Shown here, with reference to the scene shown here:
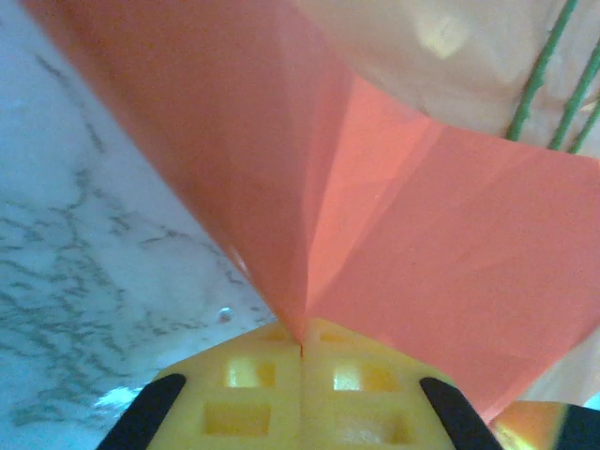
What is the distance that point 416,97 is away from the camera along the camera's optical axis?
0.448 ft

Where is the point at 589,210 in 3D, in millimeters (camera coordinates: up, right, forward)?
(8, 186, 233)

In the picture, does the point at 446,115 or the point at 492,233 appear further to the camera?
the point at 492,233

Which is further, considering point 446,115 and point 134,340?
point 446,115

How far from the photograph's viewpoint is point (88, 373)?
8.4 cm

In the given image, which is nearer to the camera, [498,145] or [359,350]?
[359,350]

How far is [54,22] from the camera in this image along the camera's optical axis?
6.9 centimetres

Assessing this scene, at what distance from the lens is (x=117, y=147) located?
7.9 cm

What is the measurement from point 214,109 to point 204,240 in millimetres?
33

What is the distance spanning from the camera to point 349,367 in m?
0.072

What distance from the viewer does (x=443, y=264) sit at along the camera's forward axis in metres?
0.163

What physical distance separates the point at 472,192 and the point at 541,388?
228 millimetres

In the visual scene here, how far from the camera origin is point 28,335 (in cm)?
7.5

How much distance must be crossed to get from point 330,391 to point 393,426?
0.48 inches

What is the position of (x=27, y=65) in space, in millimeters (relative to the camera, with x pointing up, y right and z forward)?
(29, -50, 68)

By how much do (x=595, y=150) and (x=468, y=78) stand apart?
0.164 meters

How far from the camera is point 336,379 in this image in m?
0.071
